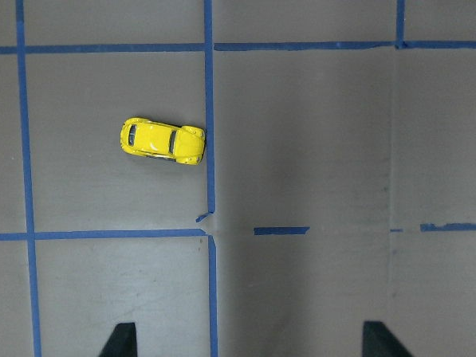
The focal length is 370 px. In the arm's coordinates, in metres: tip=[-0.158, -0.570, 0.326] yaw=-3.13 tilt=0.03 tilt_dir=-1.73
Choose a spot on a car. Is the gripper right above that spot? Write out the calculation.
Car: pixel (145, 137)
Going straight down, the gripper lands at: (231, 216)
Error right in the picture ≈ -0.105 m
Error up in the picture ≈ 0.105 m
Picture right, in the arm's axes = (cos(yaw), sin(yaw)) = (cos(-3.13), sin(-3.13)) = (-1.000, -0.012)
Picture up, in the arm's axes = (-sin(yaw), cos(yaw)) = (0.012, -1.000)
Move = error right × picture right + error up × picture up = -0.105 × (-1.000, -0.012) + 0.105 × (0.012, -1.000) = (0.106, -0.104) m
Goal = tip + move = (-0.158, -0.570) + (0.106, -0.104) = (-0.052, -0.674) m
Length of the move = √(0.106² + (-0.104)²) = 0.148 m
Lined up (within 0.02 m)? 0.148 ≥ 0.02, so no
